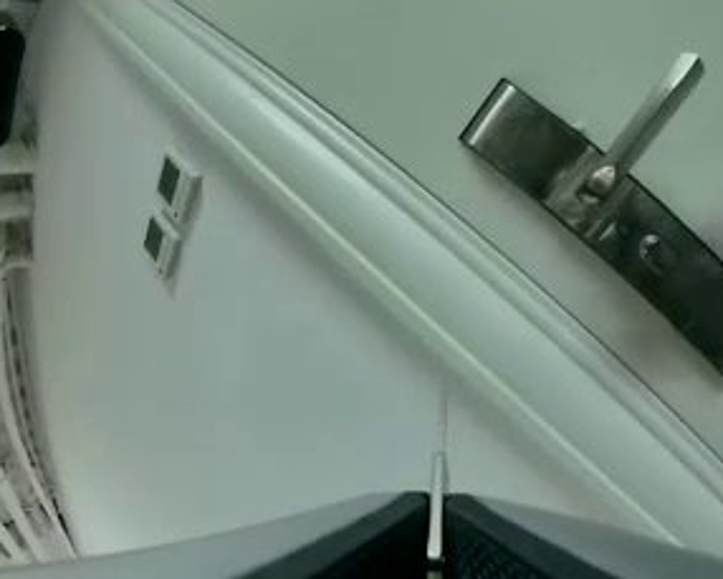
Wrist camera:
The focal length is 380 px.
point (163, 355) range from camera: 0.699 meters
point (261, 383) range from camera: 0.555 meters
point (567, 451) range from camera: 0.322 meters
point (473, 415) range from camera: 0.384 meters
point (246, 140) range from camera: 0.445 meters
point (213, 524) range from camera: 0.796 meters
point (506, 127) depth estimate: 0.301 meters
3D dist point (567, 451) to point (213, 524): 0.818 meters
